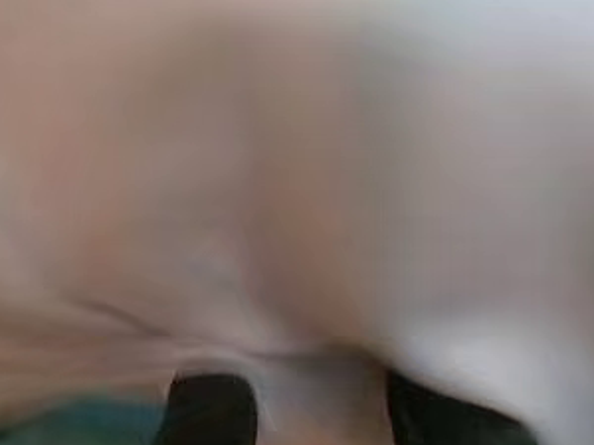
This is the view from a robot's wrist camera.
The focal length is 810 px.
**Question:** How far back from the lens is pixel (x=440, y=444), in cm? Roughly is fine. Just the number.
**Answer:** 8

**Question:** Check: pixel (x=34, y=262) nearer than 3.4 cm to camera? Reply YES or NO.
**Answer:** NO.

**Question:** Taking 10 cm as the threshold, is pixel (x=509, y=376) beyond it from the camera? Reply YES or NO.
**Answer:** NO.

